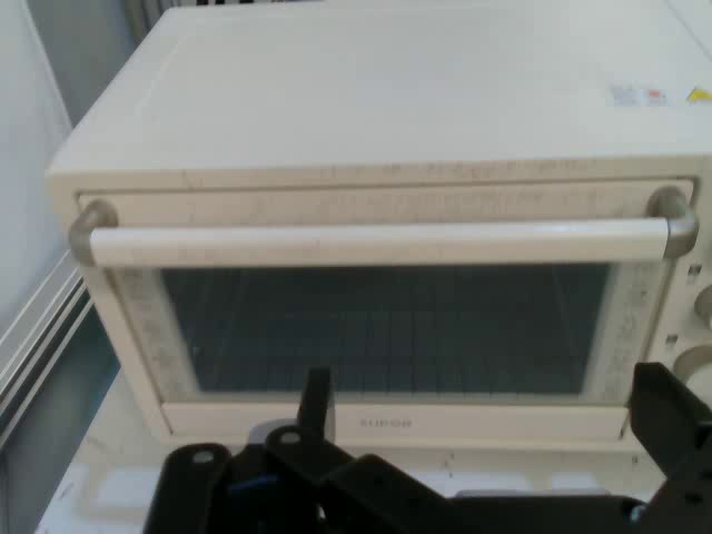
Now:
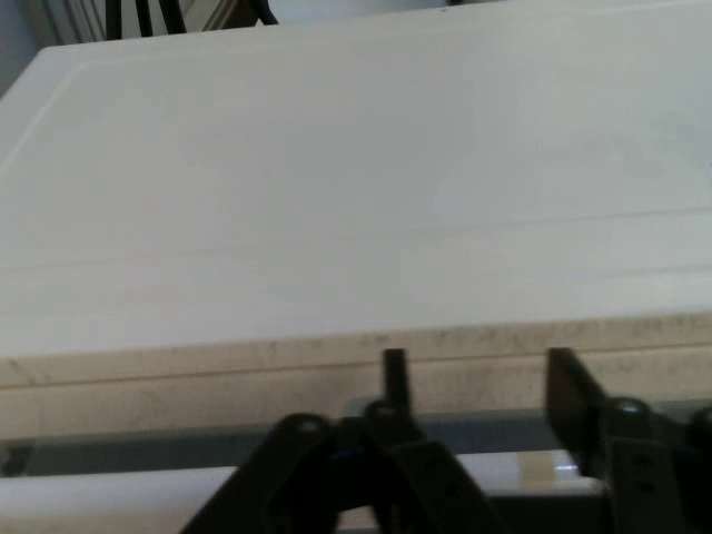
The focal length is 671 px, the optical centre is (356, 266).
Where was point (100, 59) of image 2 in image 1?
[209, 15]
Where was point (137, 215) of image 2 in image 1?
[245, 104]
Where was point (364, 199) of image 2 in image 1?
[390, 100]
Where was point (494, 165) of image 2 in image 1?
[476, 84]
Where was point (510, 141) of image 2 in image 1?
[488, 71]
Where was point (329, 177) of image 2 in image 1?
[369, 87]
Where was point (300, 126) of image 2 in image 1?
[351, 59]
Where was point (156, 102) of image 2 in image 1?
[251, 43]
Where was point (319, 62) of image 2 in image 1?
[365, 22]
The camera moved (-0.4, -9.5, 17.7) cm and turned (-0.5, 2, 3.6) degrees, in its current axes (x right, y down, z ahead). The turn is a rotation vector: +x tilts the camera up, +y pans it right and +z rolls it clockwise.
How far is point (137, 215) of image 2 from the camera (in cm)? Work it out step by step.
In image 1: (245, 104)
Lens distortion: small
Corrected for the turn = (245, 104) rotated by (0.5, -2, -3.6) degrees = (210, 105)
Parallax in y = 105 − 215 = -110 px
Pixels from centre = 105 − 266 = -161 px
Depth = (focal length × move down − pixels from centre × move ahead) ÷ parallax = (671 × (-9.5) − (-161) × 17.7) ÷ (-110) = (-6374.5 − (-2849.7)) ÷ (-110) = -3524.8 ÷ (-110) = 32.0 cm
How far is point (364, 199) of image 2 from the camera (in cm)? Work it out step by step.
In image 1: (390, 100)
Lens distortion: small
Corrected for the turn = (390, 100) rotated by (0.5, -2, -3.6) degrees = (356, 93)
Parallax in y = 93 − 199 = -106 px
Pixels from centre = 93 − 266 = -173 px
Depth = (focal length × move down − pixels from centre × move ahead) ÷ parallax = (671 × (-9.5) − (-173) × 17.7) ÷ (-106) = (-6374.5 − (-3062.1)) ÷ (-106) = -3312.4 ÷ (-106) = 31.2 cm
